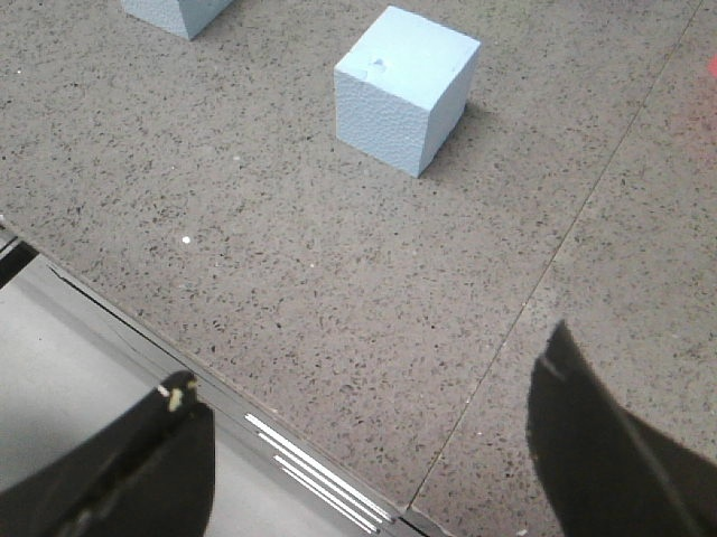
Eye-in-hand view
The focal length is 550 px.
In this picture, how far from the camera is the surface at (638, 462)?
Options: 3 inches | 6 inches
3 inches
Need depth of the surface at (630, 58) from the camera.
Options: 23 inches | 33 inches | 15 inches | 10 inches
15 inches
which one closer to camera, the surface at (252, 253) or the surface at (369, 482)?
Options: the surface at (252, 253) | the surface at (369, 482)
the surface at (369, 482)
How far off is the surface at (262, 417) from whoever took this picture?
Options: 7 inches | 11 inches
11 inches
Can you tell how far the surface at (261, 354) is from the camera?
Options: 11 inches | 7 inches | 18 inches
11 inches
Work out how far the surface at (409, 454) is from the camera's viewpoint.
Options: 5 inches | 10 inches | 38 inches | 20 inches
10 inches
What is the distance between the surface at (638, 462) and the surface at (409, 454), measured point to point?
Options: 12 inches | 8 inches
8 inches
